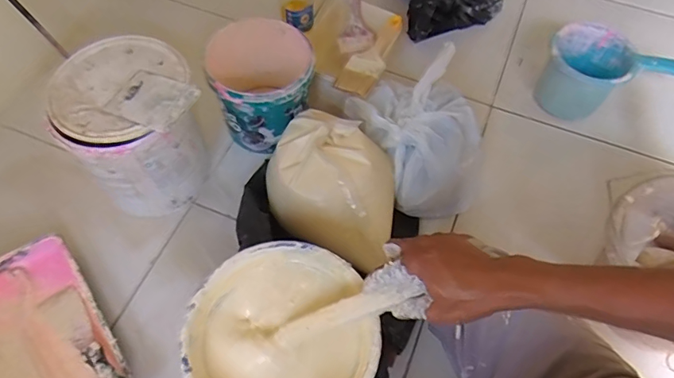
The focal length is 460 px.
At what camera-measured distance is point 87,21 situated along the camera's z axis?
1000mm

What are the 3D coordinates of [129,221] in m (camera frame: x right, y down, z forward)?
(-0.330, 0.051, 0.734)

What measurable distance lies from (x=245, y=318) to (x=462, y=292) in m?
0.263

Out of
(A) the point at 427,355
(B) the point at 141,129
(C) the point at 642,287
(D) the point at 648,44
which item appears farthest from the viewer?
(D) the point at 648,44

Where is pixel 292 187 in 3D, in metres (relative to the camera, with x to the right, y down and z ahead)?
(-0.065, -0.003, 0.664)

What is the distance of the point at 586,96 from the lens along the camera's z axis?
0.801 meters

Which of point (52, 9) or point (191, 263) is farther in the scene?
point (52, 9)

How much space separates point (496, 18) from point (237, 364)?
84.3 cm

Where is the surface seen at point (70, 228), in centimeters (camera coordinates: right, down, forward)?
(-42.1, 6.2, 72.9)

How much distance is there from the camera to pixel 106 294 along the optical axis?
673 millimetres

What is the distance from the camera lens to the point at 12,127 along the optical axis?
0.823 metres

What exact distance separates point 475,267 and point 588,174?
568 millimetres

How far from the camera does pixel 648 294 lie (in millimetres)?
332

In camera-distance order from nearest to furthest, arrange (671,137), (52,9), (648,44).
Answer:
(671,137), (52,9), (648,44)

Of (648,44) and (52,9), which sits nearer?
(52,9)

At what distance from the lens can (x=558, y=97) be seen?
0.828 meters

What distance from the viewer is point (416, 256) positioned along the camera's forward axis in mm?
395

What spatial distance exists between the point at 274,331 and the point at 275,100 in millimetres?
328

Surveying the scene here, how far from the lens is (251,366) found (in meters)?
0.488

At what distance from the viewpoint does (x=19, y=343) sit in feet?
2.050

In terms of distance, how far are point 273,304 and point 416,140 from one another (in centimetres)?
33.0

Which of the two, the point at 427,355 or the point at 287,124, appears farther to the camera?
the point at 287,124

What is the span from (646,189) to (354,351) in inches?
17.91
